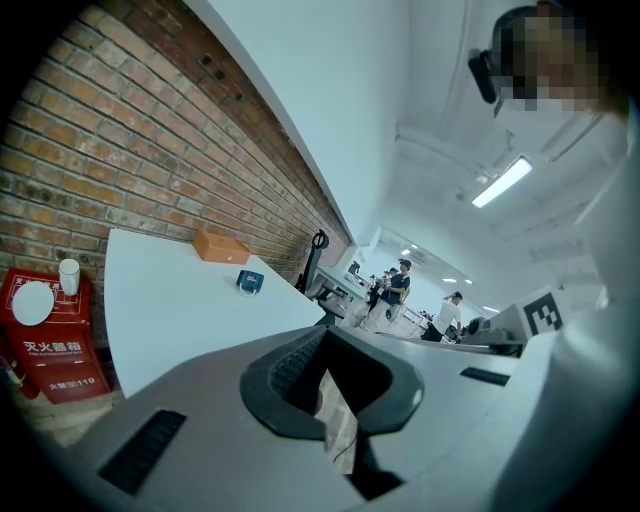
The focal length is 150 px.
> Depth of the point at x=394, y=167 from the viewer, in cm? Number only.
240.1
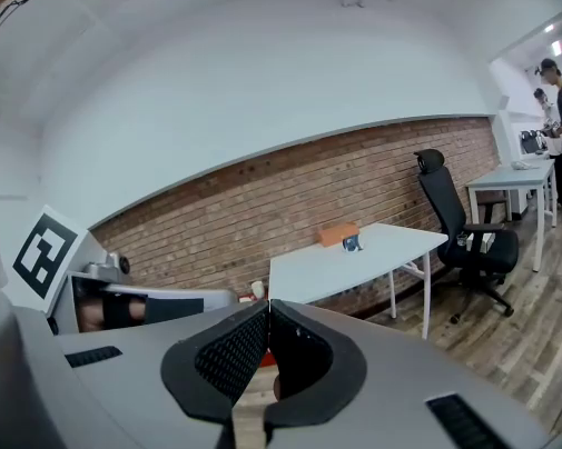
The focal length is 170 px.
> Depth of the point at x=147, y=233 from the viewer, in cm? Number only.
108.6
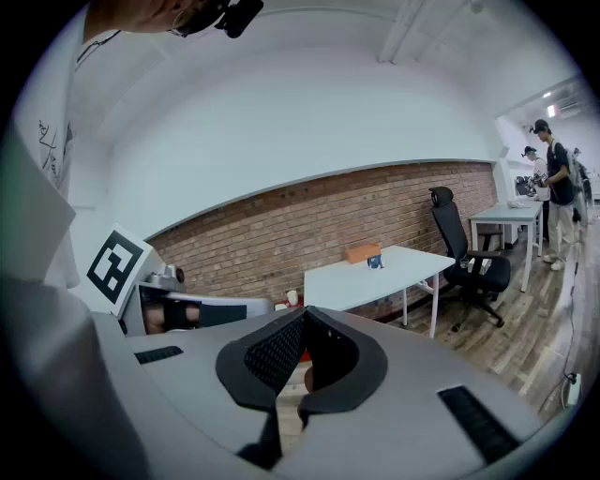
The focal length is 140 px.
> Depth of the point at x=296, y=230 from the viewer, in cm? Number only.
109.6
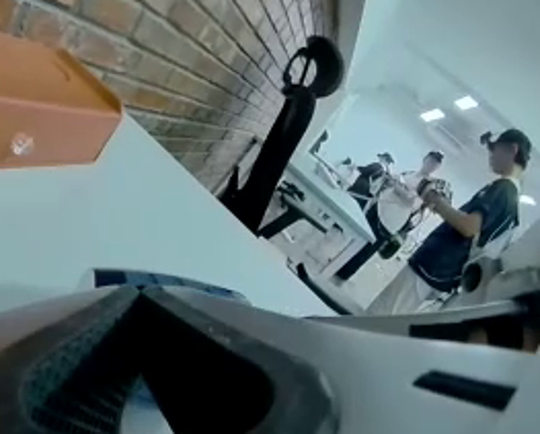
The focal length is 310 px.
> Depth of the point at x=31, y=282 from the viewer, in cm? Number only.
15.8
